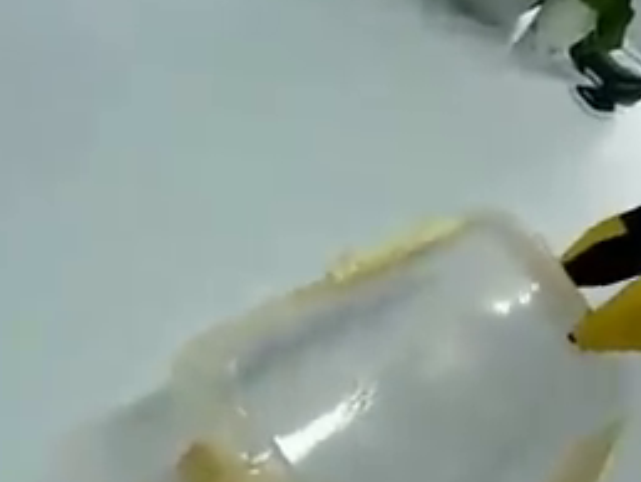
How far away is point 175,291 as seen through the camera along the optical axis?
214 millimetres

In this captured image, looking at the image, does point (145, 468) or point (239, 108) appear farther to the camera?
point (239, 108)

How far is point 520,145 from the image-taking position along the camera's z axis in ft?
1.500

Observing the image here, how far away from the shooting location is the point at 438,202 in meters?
0.338

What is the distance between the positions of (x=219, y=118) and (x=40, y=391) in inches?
7.00

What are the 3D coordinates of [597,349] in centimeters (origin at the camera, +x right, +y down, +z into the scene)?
(10.7, 4.0, 18.0)

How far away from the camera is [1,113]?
0.220 metres

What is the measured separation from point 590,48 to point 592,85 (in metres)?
0.101

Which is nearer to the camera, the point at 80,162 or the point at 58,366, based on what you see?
the point at 58,366

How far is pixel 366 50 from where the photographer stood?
41.3 cm

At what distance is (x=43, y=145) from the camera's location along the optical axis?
222 mm

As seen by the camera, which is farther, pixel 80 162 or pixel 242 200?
pixel 242 200

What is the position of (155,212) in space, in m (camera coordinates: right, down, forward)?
(-0.075, -0.014, 0.231)

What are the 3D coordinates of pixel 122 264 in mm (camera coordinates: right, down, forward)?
(-83, 9, 209)

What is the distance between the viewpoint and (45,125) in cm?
22.9

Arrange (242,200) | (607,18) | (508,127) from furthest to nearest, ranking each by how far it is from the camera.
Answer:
(607,18)
(508,127)
(242,200)

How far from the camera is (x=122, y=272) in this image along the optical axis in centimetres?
20.7

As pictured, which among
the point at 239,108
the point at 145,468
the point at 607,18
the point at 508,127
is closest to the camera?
the point at 145,468

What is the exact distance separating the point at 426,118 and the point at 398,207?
11.5 centimetres

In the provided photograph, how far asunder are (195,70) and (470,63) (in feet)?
1.057

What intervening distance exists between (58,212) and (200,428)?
0.110m

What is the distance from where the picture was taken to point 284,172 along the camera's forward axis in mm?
286

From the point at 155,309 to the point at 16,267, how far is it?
0.061 metres
